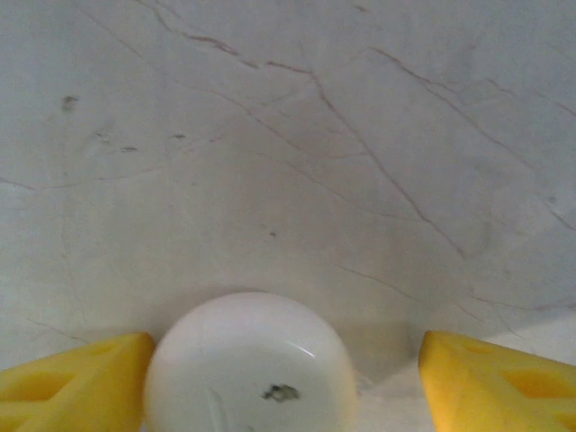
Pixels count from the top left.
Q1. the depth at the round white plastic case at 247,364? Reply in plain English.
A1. The distance from the camera to the round white plastic case at 247,364 is 71 millimeters.

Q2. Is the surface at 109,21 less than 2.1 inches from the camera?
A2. nope

